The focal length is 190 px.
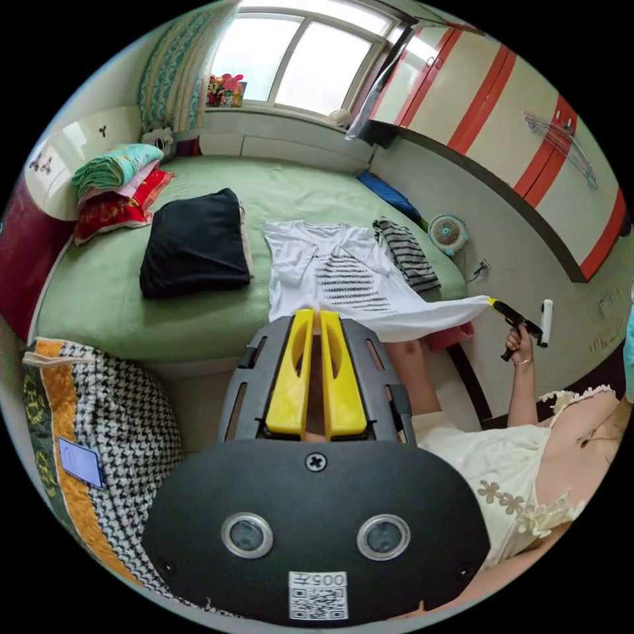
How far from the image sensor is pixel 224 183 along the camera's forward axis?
2.221ft

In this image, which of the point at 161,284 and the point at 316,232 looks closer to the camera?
the point at 161,284

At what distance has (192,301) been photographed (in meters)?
0.362

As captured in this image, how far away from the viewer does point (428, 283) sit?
665 millimetres

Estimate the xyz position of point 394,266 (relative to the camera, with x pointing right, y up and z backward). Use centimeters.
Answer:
(28.2, 20.7, -64.7)

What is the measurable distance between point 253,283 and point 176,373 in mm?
457

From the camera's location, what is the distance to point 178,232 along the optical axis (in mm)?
335

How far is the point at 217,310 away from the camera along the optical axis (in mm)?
379

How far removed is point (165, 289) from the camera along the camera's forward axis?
0.304 meters

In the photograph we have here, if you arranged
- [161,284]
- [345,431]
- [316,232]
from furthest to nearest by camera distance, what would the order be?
[316,232] → [161,284] → [345,431]

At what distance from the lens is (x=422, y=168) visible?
0.987 m

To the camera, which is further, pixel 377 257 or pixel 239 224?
pixel 377 257

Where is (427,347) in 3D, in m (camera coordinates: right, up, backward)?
(0.760, -0.180, -1.169)

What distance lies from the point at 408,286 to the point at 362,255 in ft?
0.651

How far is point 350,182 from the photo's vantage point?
121.2 cm

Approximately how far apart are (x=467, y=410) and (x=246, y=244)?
1649 mm

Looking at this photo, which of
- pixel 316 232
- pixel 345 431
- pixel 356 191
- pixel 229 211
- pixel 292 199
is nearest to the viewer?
pixel 345 431

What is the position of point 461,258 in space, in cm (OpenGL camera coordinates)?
(95.6, 42.2, -98.7)

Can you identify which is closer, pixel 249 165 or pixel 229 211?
pixel 229 211

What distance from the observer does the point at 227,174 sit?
0.751m

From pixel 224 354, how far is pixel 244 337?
0.069m

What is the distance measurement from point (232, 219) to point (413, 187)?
143.4 cm

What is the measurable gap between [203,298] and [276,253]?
9.46 inches
